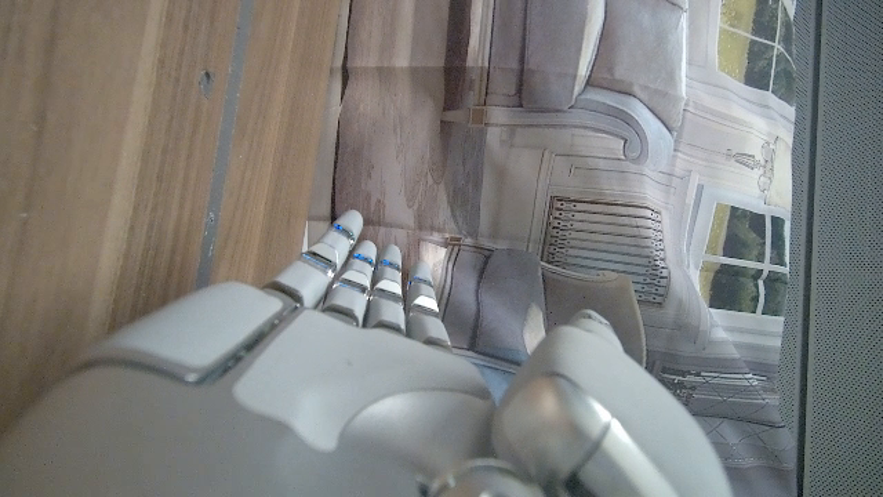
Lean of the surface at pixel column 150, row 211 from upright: 90°
